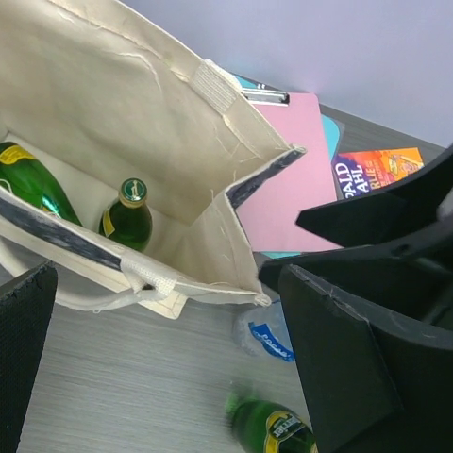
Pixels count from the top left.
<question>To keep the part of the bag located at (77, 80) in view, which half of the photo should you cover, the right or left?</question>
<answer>right</answer>
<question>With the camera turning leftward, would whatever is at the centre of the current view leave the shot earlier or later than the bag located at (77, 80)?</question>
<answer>earlier</answer>
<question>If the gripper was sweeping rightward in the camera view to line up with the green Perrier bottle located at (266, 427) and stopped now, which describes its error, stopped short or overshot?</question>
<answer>stopped short</answer>
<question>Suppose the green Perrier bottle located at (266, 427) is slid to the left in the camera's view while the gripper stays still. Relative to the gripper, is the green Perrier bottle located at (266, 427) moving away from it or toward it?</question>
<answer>toward it</answer>
